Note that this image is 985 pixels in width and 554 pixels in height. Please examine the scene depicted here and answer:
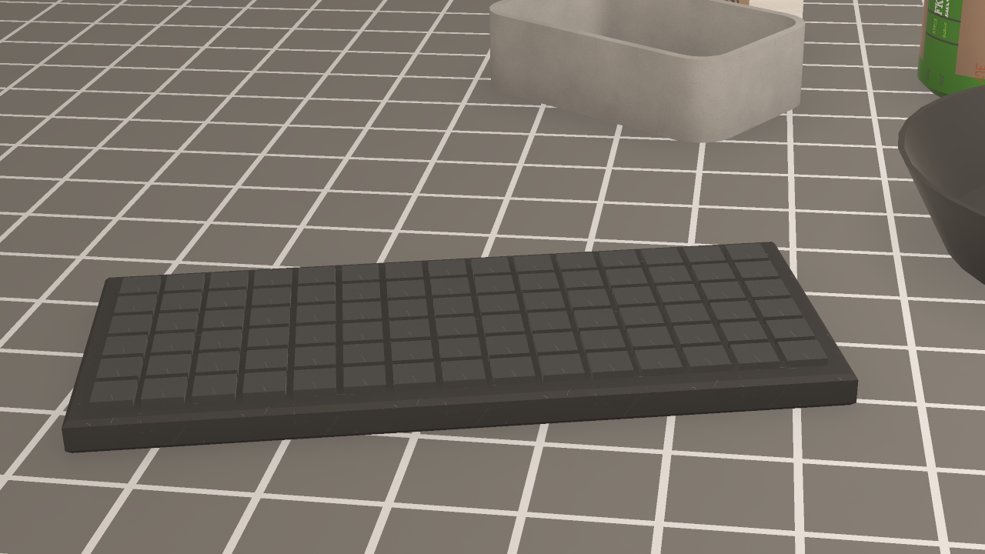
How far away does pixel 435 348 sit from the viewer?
25.58 inches

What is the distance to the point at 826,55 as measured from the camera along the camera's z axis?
3.393 feet

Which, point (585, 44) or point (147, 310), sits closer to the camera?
point (147, 310)

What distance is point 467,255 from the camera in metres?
0.765

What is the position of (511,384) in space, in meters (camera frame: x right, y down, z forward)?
(0.007, 0.041, 0.622)

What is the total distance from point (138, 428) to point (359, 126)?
35.9 cm

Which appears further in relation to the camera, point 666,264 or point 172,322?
point 666,264

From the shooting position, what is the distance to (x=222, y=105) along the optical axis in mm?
968

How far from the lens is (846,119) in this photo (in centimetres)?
92.6

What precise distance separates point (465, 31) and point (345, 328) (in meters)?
0.476

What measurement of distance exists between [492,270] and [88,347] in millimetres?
174

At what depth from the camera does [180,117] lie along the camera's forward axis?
951 mm

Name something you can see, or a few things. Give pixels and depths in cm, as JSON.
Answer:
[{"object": "keyboard", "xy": [449, 347], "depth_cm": 64.4}]

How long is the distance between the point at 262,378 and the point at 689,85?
1.163ft

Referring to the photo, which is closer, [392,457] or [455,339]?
[392,457]

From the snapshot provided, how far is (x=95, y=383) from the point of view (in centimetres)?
62.3

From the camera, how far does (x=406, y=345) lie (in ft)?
2.120

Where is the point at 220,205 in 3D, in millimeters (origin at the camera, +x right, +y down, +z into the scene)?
(-138, -37, 828)
